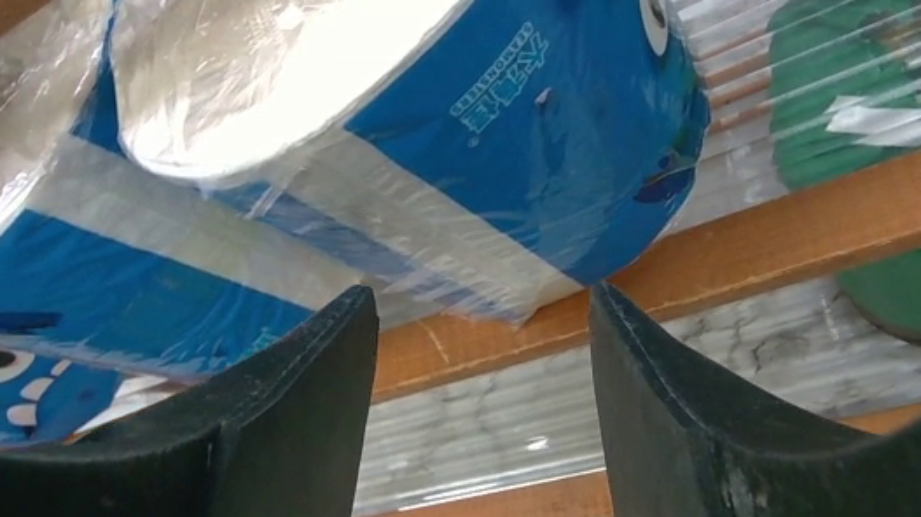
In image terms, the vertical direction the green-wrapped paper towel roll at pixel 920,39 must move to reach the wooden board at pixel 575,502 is down.
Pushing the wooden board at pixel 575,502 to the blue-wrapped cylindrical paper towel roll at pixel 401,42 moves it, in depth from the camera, closer
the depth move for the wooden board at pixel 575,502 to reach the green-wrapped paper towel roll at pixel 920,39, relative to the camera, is closer
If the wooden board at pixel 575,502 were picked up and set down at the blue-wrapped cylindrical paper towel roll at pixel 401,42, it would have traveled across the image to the left.
